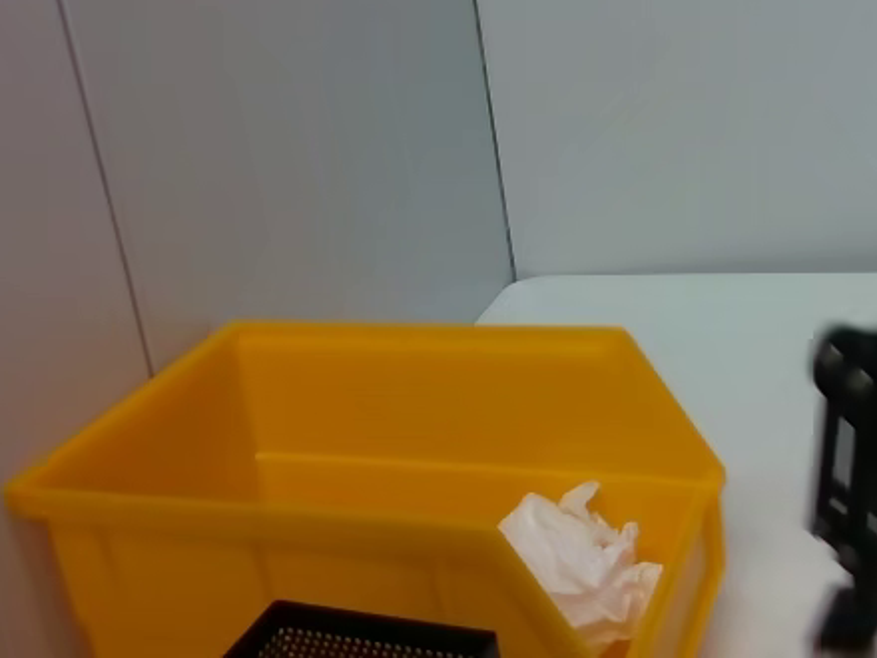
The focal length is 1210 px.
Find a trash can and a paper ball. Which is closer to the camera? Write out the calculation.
Trash can: at (317, 431), depth: about 52.7 cm
Paper ball: at (577, 553), depth: about 45.2 cm
Depths: 45.2 < 52.7
Closer to the camera: paper ball
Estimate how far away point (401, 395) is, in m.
0.510
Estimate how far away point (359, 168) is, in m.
0.666
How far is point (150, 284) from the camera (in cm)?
49.3
